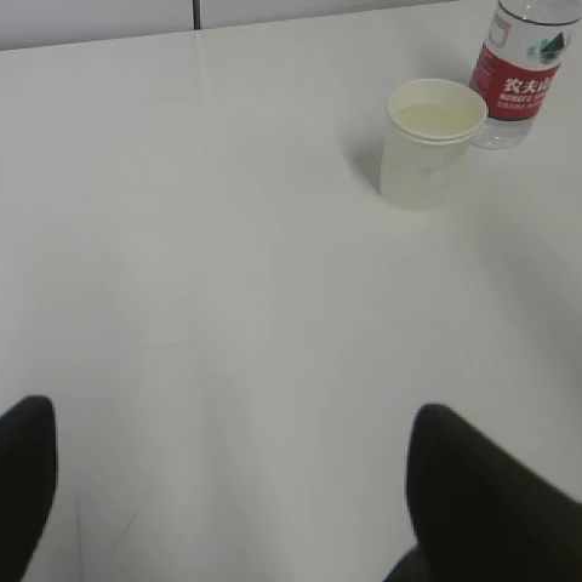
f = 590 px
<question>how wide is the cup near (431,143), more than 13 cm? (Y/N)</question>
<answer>N.</answer>
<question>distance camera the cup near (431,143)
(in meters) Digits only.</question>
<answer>0.41</answer>
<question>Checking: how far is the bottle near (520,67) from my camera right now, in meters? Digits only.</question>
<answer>0.45</answer>
